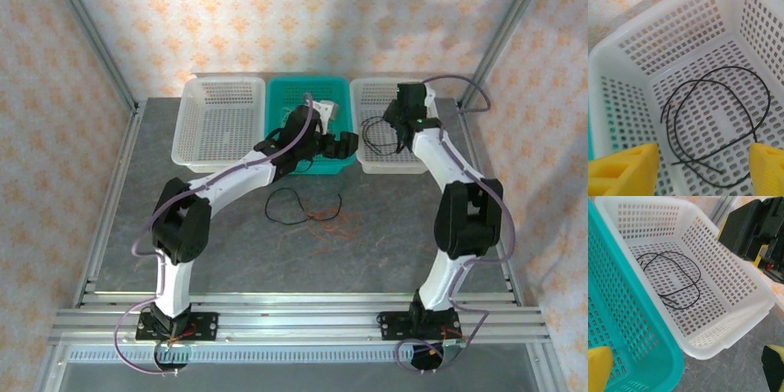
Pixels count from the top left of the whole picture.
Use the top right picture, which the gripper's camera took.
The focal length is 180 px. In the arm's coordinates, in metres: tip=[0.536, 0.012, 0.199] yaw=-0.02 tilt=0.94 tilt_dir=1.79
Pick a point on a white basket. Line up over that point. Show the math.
White basket: at (669, 35)
Spot straight below the gripper: (742, 163)
Gap right in the image ≈ -0.092 m
Gap up in the image ≈ 0.190 m
Image right, in the arm's axes = (cos(yaw), sin(yaw)) = (cos(-0.02), sin(-0.02)) = (1.000, -0.020)
Image up, in the arm's axes = (-sin(yaw), cos(yaw)) = (0.020, 1.000)
Move = gap right × image right + gap up × image up = -0.092 × (1.000, -0.020) + 0.190 × (0.020, 1.000) = (-0.088, 0.192) m
New position = tip + move = (0.536, 0.012) + (-0.088, 0.192) = (0.448, 0.204) m
Distance to move = √((-0.088)² + 0.192²) = 0.211 m
Lined up before moving (within 0.02 m)? 0.211 ≥ 0.02, so no
